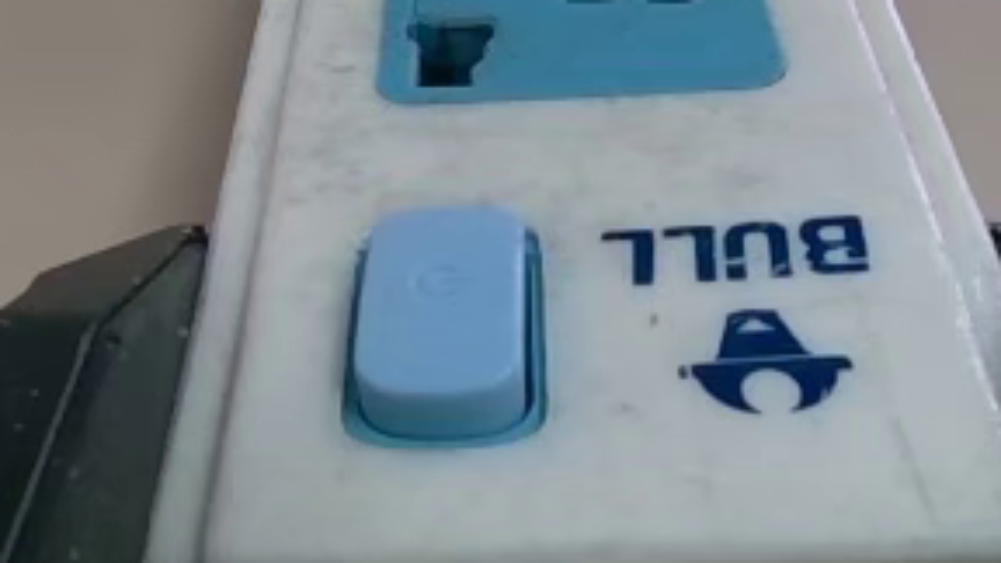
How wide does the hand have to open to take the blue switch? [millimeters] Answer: Somewhere near 11 millimetres.
